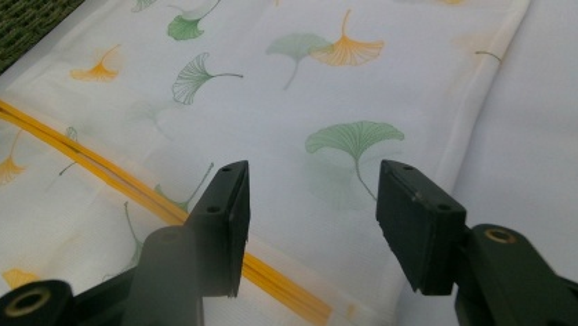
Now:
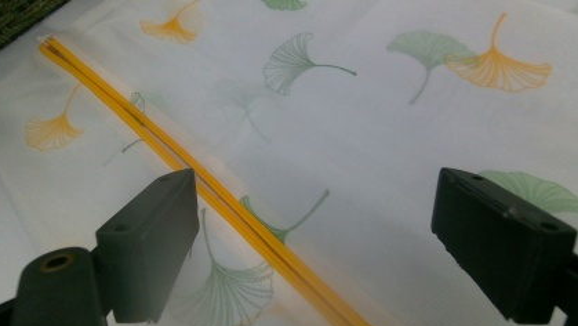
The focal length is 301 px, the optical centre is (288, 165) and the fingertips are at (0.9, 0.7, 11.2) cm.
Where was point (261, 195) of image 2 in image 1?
[169, 181]
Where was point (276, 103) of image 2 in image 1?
[182, 111]
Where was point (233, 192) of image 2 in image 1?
[149, 185]
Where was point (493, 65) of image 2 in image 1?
[343, 48]
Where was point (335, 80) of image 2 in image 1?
[228, 85]
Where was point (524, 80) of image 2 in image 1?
[365, 55]
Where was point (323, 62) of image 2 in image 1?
[218, 73]
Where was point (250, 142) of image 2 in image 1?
[160, 144]
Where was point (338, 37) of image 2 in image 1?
[229, 52]
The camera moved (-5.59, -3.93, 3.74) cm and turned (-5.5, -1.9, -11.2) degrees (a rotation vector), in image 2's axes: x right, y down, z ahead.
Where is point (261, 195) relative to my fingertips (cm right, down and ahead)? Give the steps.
Same point in image 1: (169, 181)
Lens distortion: small
Corrected for the turn = (169, 181) rotated by (5.5, 1.9, 11.2) degrees = (182, 130)
Shift in x = 182 − 261 = -79 px
Pixels from centre = 182 − 288 = -106 px
Depth = (focal length × move right − pixels from centre × move ahead) / shift = (301 × (-5.59) − (-106) × 3.74) / (-79) = (-1682.59 − (-396.44)) / (-79) = -1286.15 / (-79) = 16.3 cm
Right of the camera = (x − centre x) × depth / focal length = (261 − 288) × 16.3 / 301 = -1.5 cm
Down from the camera = (y − centre y) × depth / focal length = (195 − 165) × 16.3 / 301 = 1.6 cm
Offset = (right, down, depth) − fingertips = (-1.5, 1.6, 16.3) − (0.9, 0.7, 11.2) = (-2.4, 0.9, 5.1) cm
Between the fingers? no
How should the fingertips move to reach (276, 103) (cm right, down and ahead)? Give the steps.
Same point in image 1: (182, 111)
Lens distortion: small
Corrected for the turn = (182, 111) rotated by (5.5, 1.9, 11.2) degrees = (206, 62)
Shift in x = 206 − 276 = -70 px
Pixels from centre = 206 − 288 = -82 px
Depth = (focal length × move right − pixels from centre × move ahead) / shift = (301 × (-5.59) − (-82) × 3.74) / (-70) = (-1682.59 − (-306.68)) / (-70) = -1375.91 / (-70) = 19.7 cm
Right of the camera = (x − centre x) × depth / focal length = (276 − 288) × 19.7 / 301 = -0.8 cm
Down from the camera = (y − centre y) × depth / focal length = (103 − 165) × 19.7 / 301 = -4.1 cm
Offset = (right, down, depth) − fingertips = (-0.8, -4.1, 19.7) − (0.9, 0.7, 11.2) = (-1.7, -4.8, 8.5) cm
Between the fingers? no
